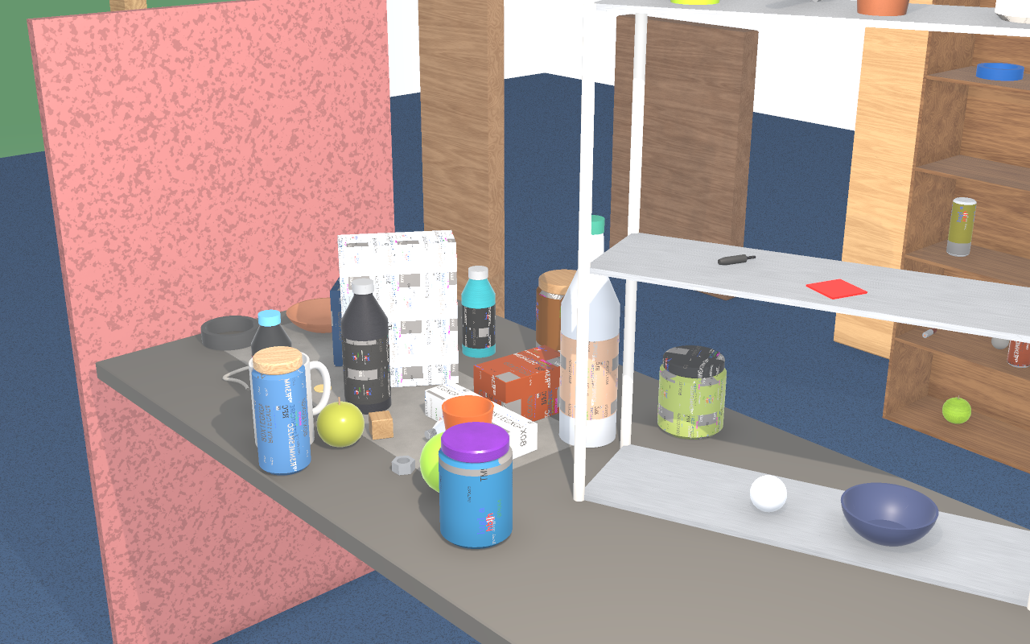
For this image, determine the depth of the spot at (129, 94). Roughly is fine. About 6 ft from the camera.
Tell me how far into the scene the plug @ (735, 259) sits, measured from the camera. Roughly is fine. Looks like 5 ft.
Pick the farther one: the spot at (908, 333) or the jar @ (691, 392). Looks like the spot at (908, 333).
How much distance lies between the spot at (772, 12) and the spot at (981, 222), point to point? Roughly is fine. About 7 ft apart.
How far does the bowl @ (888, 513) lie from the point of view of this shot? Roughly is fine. The camera is 5 ft from the bowl @ (888, 513).
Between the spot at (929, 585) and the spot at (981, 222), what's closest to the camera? Pretty sure it's the spot at (929, 585).
